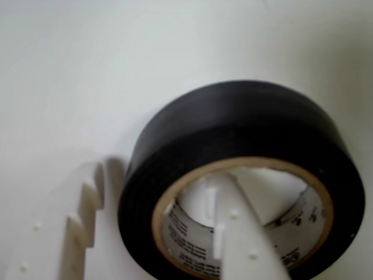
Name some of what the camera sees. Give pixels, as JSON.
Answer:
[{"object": "tape", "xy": [233, 151]}]

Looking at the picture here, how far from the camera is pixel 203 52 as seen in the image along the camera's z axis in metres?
0.10

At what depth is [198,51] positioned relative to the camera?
0.10m

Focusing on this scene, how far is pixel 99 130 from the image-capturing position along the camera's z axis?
0.11 meters

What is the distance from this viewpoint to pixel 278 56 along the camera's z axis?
3.72 inches

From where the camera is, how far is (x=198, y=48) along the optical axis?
0.315 feet

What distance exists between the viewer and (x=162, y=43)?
0.317ft

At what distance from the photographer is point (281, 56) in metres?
0.09
